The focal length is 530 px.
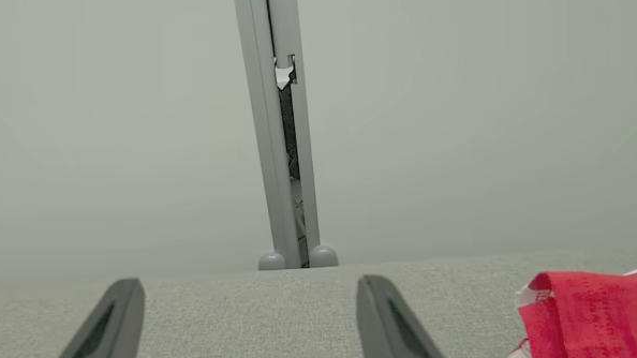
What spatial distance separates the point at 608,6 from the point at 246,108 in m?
0.42

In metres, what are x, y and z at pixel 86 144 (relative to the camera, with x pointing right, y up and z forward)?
(-0.318, 0.049, 0.696)

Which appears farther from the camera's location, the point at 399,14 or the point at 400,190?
the point at 400,190

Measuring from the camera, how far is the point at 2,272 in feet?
2.49

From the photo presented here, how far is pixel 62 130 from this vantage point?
68.9 centimetres

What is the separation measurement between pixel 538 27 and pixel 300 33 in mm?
269

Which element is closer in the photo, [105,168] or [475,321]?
[475,321]

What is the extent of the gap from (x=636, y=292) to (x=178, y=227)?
0.60m

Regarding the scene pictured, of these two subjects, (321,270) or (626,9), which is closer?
(321,270)

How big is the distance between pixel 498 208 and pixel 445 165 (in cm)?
9.4

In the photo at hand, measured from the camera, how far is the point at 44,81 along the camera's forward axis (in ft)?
2.20

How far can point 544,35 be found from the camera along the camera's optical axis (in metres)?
0.66

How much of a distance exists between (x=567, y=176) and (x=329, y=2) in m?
0.37

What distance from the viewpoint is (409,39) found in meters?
0.67

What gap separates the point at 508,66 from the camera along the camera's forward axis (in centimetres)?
67.5

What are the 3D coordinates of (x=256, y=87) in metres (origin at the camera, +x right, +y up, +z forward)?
(-0.080, 0.115, 0.681)

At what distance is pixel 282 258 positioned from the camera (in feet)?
2.46

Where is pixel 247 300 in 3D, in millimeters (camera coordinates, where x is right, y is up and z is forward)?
(-55, -94, 398)

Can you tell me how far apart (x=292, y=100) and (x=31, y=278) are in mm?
487

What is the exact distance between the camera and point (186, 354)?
332 mm

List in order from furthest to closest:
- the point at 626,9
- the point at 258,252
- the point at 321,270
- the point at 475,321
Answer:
the point at 258,252 > the point at 626,9 > the point at 321,270 > the point at 475,321

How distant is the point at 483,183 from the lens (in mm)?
722

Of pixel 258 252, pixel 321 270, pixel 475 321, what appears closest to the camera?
pixel 475 321
